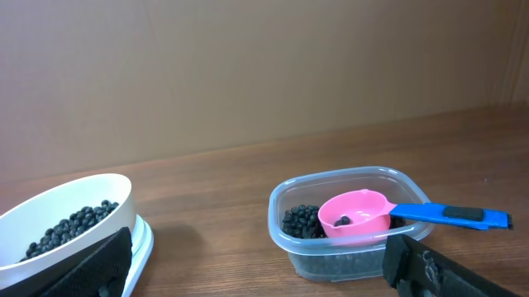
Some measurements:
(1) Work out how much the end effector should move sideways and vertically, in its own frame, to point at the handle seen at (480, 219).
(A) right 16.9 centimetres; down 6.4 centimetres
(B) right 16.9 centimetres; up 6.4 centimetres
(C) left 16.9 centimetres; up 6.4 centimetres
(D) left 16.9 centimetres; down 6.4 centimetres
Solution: (A)
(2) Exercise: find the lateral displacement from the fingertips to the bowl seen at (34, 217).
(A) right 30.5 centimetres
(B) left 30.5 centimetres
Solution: (B)
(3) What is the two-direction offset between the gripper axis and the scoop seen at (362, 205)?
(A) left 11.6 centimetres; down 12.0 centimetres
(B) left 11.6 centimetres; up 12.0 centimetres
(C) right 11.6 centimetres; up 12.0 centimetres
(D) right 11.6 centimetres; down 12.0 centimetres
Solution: (D)
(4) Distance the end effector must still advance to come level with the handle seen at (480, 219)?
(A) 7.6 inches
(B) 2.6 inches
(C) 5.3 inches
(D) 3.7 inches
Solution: (D)
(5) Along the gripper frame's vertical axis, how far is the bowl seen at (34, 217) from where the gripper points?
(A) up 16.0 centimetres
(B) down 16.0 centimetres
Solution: (B)
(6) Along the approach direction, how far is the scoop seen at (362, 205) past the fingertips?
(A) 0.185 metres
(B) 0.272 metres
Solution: (A)
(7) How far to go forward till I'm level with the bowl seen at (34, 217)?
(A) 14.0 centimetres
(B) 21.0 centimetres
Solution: (B)
